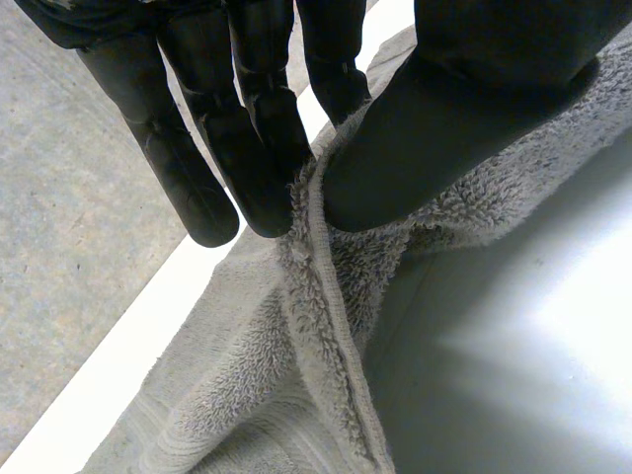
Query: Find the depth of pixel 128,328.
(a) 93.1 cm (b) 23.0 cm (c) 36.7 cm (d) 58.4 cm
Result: (d)
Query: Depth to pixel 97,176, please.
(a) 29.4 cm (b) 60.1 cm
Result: (b)
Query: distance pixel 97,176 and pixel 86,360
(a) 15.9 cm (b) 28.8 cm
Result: (b)
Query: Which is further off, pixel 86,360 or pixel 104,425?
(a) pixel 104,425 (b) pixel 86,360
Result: (b)
